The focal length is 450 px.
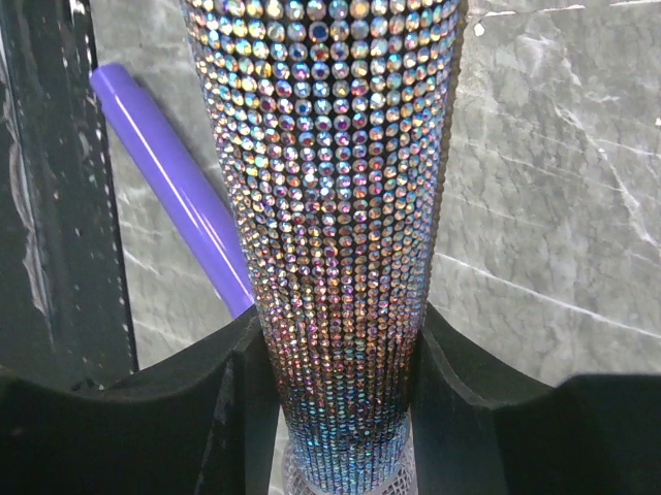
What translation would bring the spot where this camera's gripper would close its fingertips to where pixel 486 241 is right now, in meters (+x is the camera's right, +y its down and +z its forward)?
(0.097, -0.022, 0.137)

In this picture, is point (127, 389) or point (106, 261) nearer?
point (127, 389)

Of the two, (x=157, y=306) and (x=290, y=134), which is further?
(x=157, y=306)

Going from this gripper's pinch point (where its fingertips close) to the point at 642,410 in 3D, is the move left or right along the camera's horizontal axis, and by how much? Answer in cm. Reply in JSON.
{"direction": "right", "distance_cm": 1.7}

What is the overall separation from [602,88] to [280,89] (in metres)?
0.273

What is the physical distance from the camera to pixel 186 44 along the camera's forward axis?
302 millimetres

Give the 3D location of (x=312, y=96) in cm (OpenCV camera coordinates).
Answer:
(-0.2, -2.0, 5.8)

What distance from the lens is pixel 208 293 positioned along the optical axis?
0.332m

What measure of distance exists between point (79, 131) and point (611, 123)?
0.355m

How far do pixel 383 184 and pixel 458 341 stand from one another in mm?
47

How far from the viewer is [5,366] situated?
14.70 inches

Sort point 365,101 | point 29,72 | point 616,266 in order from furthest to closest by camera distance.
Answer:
point 29,72
point 616,266
point 365,101

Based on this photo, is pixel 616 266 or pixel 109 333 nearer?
pixel 616 266

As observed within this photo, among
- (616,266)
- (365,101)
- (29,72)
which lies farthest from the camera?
(29,72)

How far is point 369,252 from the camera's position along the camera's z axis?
2.90 inches

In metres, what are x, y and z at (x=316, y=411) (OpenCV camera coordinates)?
(-0.003, 0.038, 0.105)

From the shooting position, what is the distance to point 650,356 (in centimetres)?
27.8

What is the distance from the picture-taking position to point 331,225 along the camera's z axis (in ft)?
0.229

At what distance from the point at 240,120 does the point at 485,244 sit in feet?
0.827

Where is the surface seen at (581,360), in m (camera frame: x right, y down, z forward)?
(0.169, 0.076, 0.288)

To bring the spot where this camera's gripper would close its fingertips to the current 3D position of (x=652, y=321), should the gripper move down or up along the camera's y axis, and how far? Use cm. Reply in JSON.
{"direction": "down", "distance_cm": 3.0}

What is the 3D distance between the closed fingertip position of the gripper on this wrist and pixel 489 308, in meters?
0.178

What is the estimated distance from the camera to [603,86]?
256 millimetres

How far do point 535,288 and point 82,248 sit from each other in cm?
32.4

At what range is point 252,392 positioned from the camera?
0.293ft

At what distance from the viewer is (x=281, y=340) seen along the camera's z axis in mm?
93

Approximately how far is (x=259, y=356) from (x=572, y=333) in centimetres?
25.9
